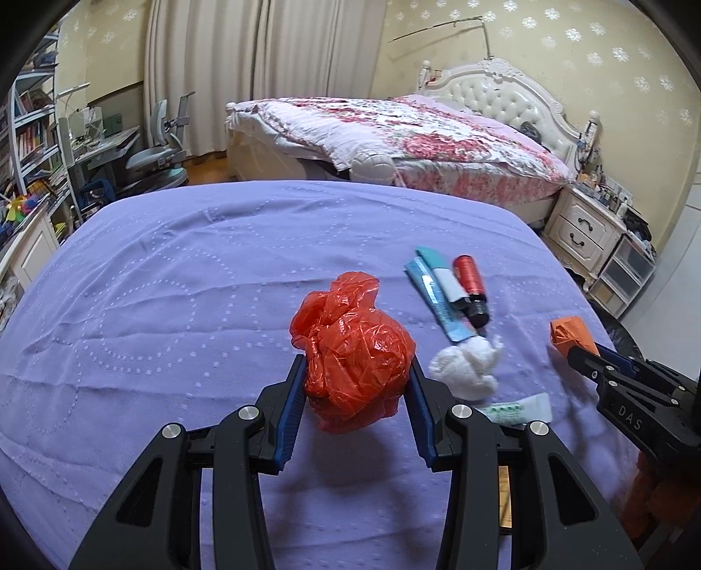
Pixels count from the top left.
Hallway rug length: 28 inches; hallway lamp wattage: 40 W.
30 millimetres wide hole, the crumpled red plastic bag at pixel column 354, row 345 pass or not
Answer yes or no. No
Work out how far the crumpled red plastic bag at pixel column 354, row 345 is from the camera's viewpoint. Close to 103 millimetres.
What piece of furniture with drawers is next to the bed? A nightstand with drawers is next to the bed.
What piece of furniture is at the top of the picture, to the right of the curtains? A bed
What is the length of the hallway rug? The hallway rug is 28 inches long.
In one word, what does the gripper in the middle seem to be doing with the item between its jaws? Grasping
